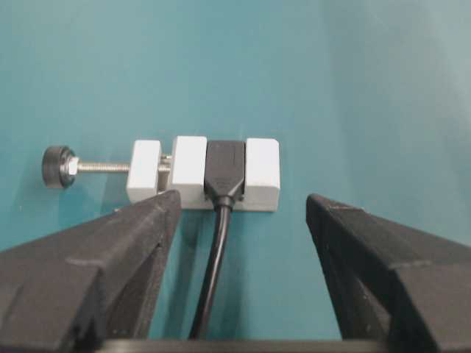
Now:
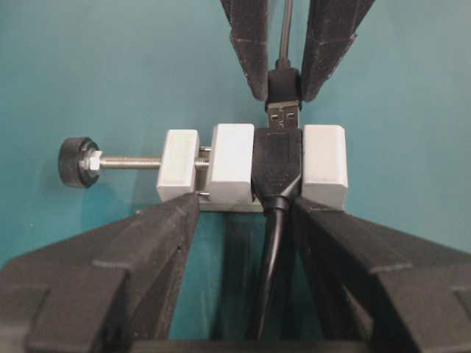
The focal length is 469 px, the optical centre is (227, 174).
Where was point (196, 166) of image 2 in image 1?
[159, 171]
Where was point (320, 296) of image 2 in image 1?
on the gripper
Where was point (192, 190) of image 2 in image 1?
[159, 191]
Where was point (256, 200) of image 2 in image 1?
[208, 199]
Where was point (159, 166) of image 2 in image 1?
[128, 171]
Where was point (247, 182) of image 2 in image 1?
[201, 184]
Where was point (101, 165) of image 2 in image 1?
[78, 169]
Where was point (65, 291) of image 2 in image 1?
on the gripper
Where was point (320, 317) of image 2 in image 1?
on the gripper
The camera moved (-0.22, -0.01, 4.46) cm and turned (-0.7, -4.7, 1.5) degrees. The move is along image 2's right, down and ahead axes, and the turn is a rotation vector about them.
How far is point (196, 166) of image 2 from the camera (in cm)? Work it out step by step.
Match in image 1: (159, 171)
Lens distortion: small
Without the rotation = (159, 171) rotated by (0.7, 4.7, -1.5) degrees = (198, 167)
Parallax in x = 198 - 196 = 2 px, too small to triangulate
Estimated depth: about 17.2 cm
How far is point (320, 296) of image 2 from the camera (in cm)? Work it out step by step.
Match in image 1: it moves with the camera, so can't triangulate
Estimated depth: about 13.3 cm
